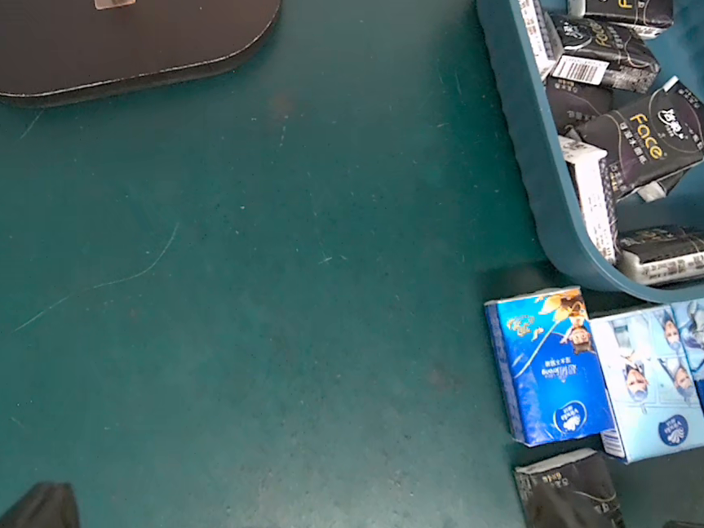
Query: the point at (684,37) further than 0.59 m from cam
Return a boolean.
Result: False
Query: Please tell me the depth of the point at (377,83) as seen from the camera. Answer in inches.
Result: About 13.9 in.
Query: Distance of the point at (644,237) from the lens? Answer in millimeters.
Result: About 340 mm.
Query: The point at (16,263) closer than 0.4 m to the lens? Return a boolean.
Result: True
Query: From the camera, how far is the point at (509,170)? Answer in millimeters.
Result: About 359 mm.
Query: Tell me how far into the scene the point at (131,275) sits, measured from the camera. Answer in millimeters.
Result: About 314 mm.
